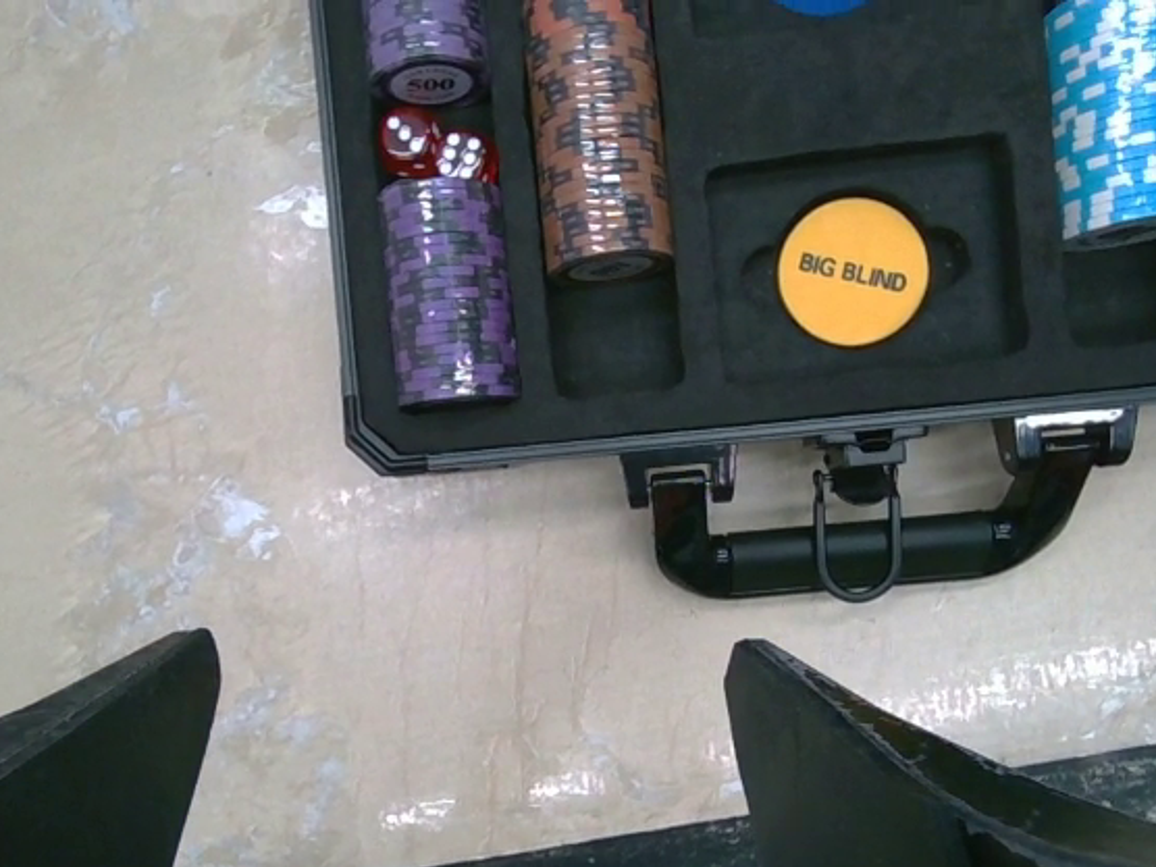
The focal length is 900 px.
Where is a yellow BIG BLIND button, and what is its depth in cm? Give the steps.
Location: (855, 265)
Edges: (778, 272), (928, 272)
Apparent size = 928 - 778 = 150 px
Actual size ≈ 4.8 cm
Depth = focal length * actual size / apparent size = 900 * 4.8 / 150 = 28.8 cm
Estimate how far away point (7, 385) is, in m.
0.360
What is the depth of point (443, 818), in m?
0.350
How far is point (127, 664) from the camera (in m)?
0.123
